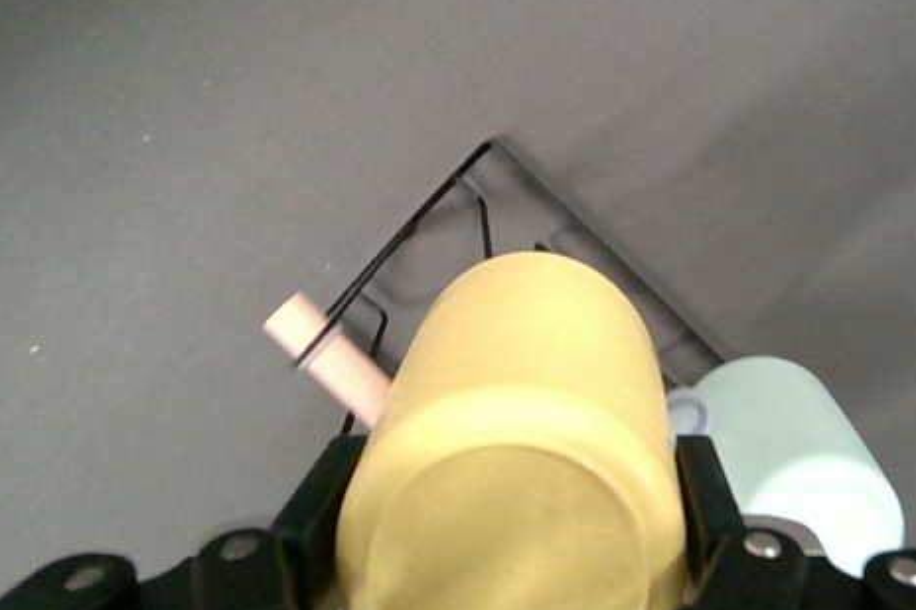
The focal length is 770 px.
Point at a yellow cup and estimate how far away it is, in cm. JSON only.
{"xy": [508, 533], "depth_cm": 12.7}
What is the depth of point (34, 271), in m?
0.396
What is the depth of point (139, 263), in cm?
39.7
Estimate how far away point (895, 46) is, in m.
0.391
